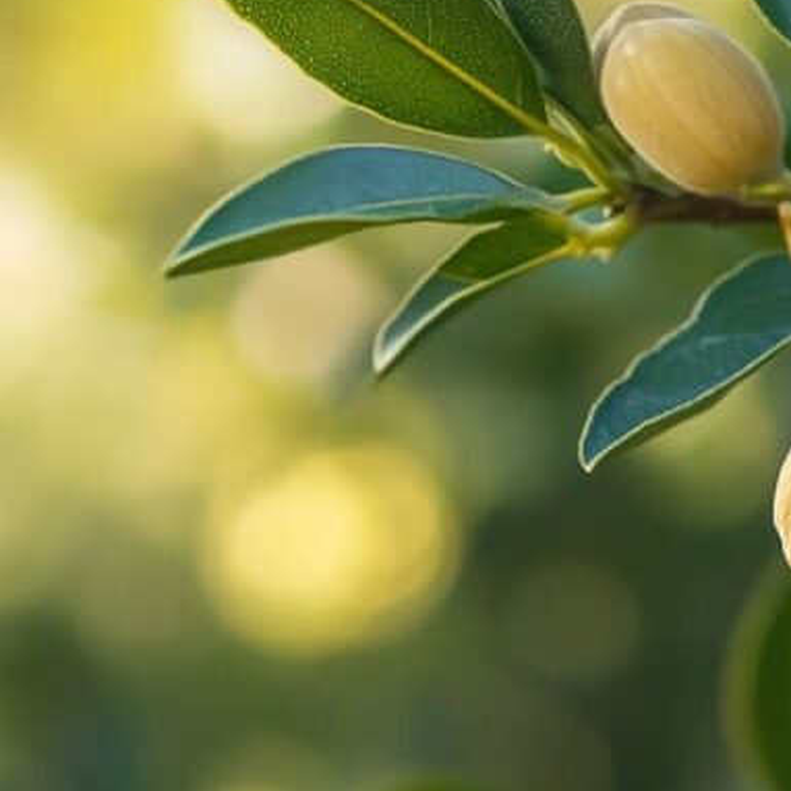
**Question:** Work out how long the green leaf at column 348, row 201 is.
1) 56 millimetres
2) 33 millimetres
**Answer:** 2

